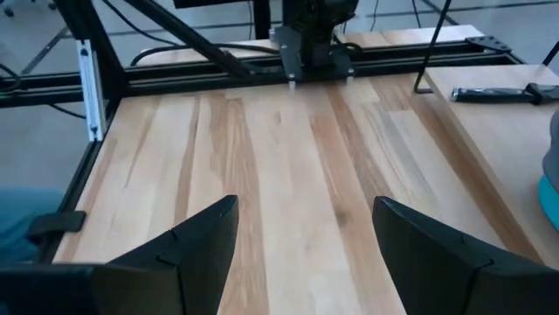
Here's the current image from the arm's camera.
L/R offset from the gripper to the black-handled knife located at column 501, row 93 (mm): right: 304
the black-handled knife located at column 501, row 93 forward separation from the jaw tips along the tool axis (mm): 314
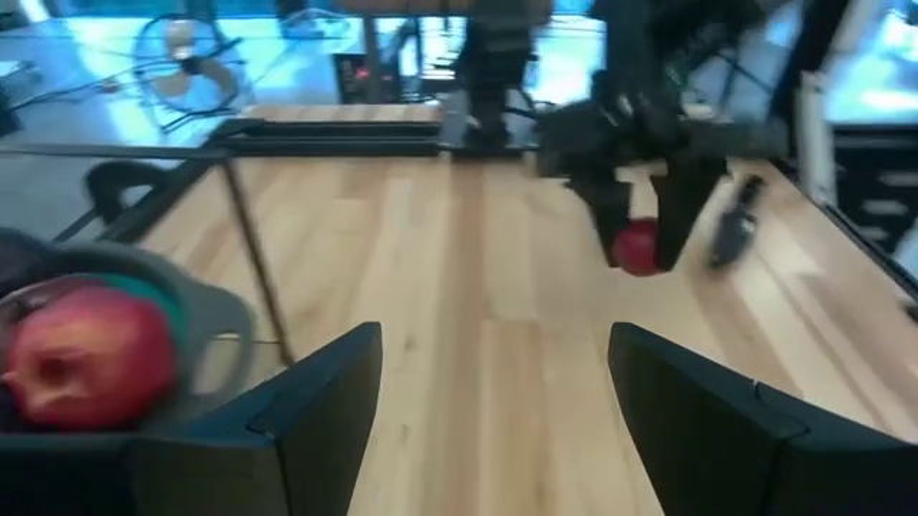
L/R offset from the gripper to the large red fruit located at column 88, row 353 (mm): left: 130
the large red fruit located at column 88, row 353 forward separation from the jaw tips along the tool axis (mm): 31
